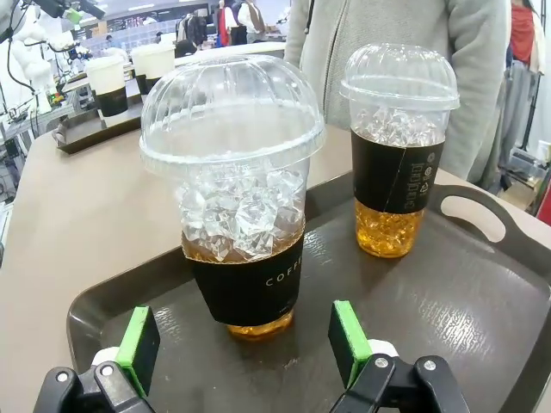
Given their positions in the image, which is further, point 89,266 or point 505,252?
point 89,266

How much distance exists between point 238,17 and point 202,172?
18.473 ft

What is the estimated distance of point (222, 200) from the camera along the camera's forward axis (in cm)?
13.4

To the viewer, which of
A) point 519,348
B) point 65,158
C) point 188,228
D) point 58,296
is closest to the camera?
point 188,228

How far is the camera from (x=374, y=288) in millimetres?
246

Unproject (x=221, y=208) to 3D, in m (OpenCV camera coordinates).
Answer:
(-0.024, -0.003, 0.137)

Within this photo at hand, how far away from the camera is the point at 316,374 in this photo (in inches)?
7.43

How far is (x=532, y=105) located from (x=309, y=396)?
3593 mm

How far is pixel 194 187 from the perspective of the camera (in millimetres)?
129

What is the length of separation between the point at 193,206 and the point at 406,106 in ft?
0.475

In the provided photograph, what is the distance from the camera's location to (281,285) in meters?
0.175

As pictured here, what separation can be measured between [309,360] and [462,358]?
113mm

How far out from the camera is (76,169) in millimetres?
500

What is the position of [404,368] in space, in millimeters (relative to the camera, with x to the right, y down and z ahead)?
(40, 49, 84)

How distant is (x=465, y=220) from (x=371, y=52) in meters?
0.214

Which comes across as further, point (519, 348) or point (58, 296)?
point (58, 296)

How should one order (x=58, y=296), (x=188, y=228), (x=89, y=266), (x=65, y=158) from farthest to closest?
(x=65, y=158) > (x=89, y=266) > (x=58, y=296) > (x=188, y=228)

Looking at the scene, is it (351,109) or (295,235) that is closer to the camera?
(295,235)

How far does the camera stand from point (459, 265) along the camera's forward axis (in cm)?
25.7

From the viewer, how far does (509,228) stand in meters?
0.262

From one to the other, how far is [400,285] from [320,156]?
0.855 feet

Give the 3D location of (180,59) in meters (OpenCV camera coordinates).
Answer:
(-0.645, -1.048, 1.867)

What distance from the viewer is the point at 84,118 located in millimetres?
763
